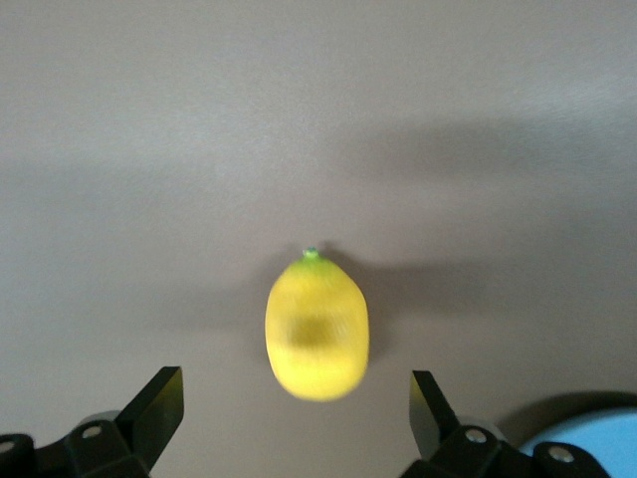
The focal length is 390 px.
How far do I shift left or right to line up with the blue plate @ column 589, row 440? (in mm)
188 mm right
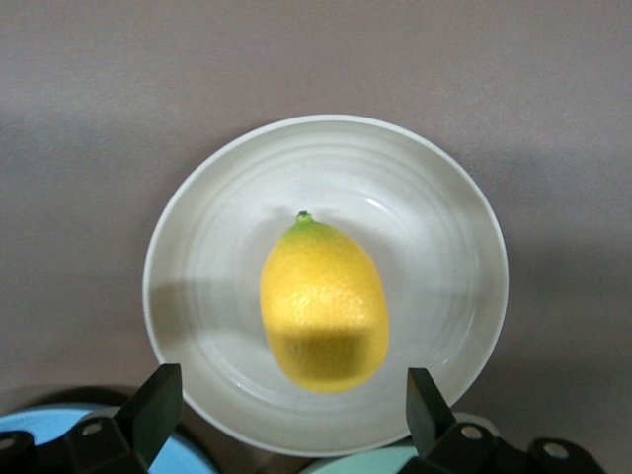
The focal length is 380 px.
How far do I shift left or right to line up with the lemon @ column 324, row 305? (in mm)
13 mm right
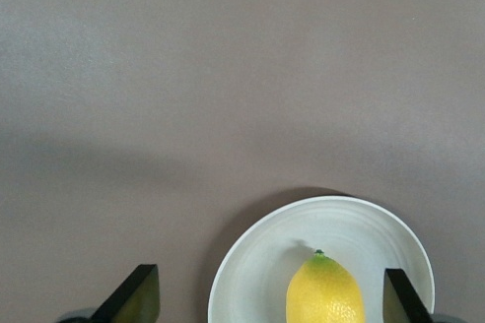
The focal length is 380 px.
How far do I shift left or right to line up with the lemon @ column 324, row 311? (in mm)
31 mm right
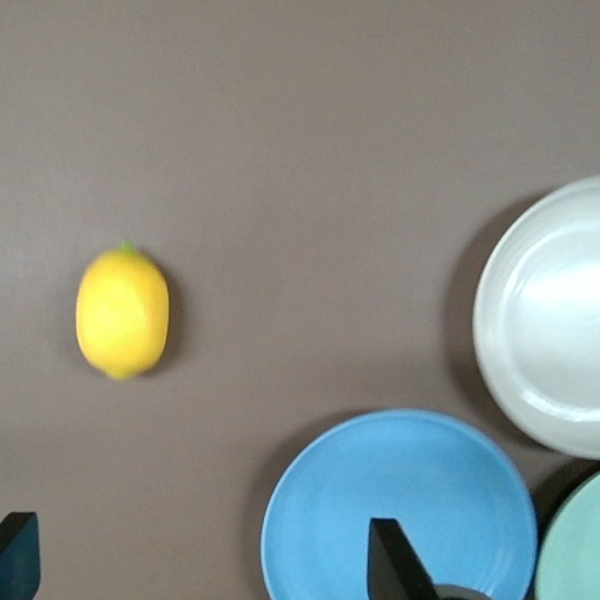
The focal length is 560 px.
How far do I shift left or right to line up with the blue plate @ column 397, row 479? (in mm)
128 mm right
